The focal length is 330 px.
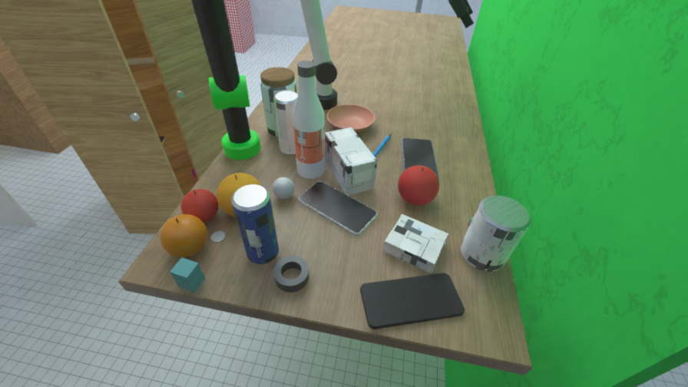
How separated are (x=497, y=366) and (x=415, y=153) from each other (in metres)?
0.454

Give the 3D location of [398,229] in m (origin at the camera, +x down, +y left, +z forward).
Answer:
(0.063, -0.093, 0.564)

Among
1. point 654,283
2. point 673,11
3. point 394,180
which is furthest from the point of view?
point 394,180

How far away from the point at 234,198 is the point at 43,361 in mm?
1268

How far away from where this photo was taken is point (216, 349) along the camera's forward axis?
3.905ft

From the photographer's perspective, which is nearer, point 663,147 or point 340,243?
point 663,147

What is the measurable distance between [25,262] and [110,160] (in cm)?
67.1

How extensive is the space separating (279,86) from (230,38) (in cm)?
15.8

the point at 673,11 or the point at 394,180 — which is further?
the point at 394,180

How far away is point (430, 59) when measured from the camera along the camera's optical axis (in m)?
1.186

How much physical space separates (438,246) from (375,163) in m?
0.195

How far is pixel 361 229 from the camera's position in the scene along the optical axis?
0.586 meters

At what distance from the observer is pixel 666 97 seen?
393mm

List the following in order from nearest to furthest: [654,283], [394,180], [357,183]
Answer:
[654,283] < [357,183] < [394,180]

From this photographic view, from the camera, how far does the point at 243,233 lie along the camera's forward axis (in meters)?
0.486

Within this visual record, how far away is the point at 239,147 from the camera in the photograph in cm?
70.7

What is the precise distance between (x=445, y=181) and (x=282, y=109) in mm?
373

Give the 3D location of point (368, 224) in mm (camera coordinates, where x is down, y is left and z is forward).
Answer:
(57, -44, 597)

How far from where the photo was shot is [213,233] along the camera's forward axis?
0.576 m

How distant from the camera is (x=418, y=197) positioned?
1.985 feet

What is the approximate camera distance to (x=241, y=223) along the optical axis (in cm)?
46.8

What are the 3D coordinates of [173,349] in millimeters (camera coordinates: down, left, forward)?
(564, 614, 1185)

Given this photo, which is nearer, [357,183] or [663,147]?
[663,147]
